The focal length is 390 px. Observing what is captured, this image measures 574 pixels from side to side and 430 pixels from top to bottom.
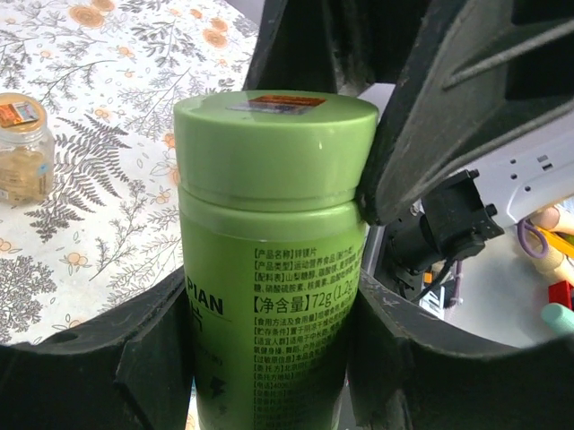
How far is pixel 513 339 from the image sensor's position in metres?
0.578

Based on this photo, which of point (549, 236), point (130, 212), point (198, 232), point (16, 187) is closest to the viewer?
point (198, 232)

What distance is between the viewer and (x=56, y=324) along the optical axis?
303 millimetres

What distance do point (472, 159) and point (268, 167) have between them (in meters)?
0.063

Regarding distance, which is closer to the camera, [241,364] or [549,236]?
[241,364]

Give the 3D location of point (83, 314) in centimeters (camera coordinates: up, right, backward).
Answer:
(-8.4, -17.1, -31.6)

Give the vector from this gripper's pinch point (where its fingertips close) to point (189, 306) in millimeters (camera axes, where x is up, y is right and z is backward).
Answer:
(-5, -20, 44)

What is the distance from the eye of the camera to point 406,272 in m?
0.521

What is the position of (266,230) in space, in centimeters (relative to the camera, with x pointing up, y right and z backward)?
(-0.3, -0.4, -7.9)

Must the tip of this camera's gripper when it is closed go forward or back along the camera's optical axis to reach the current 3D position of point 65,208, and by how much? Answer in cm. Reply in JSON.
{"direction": "forward", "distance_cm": 20.3}

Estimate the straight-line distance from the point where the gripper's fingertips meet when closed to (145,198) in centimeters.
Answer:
29.1

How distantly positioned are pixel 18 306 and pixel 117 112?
238mm

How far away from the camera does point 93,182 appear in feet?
1.244

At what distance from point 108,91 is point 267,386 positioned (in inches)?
17.59

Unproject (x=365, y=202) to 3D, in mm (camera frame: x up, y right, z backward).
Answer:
(3, 18, -88)

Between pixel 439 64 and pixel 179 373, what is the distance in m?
0.102

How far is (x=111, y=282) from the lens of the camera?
340 millimetres

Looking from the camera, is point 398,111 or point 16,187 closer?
point 398,111

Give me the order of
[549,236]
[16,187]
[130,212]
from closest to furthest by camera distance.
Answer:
[16,187] < [130,212] < [549,236]

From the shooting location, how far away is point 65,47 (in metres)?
0.447

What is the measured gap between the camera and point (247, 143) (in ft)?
0.238

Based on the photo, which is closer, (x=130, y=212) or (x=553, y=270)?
(x=130, y=212)

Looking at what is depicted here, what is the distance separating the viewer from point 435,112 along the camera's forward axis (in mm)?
91

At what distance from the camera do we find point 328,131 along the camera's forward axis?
0.074 meters

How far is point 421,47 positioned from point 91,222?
35.0 cm

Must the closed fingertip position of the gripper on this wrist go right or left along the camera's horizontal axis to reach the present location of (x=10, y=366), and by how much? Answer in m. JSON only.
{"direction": "left", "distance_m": 0.026}

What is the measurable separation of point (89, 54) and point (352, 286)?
0.491 m
